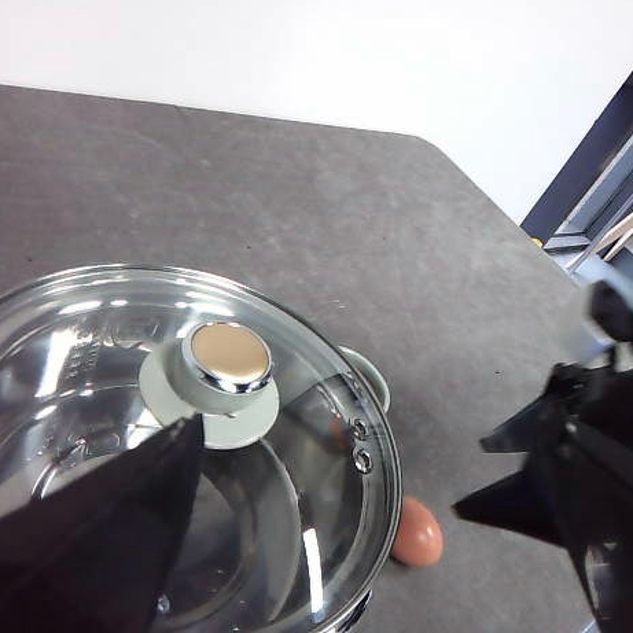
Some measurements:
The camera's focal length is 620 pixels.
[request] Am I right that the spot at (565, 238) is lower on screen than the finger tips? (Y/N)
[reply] N
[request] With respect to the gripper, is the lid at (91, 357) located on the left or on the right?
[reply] left
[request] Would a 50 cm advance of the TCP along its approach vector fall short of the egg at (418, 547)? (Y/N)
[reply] N
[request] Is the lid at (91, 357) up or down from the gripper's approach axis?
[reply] down
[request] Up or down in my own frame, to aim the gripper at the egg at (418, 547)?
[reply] down
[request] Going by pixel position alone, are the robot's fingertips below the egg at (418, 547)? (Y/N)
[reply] N
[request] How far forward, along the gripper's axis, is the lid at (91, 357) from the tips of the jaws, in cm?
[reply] 22.6
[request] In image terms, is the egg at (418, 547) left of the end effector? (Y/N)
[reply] N
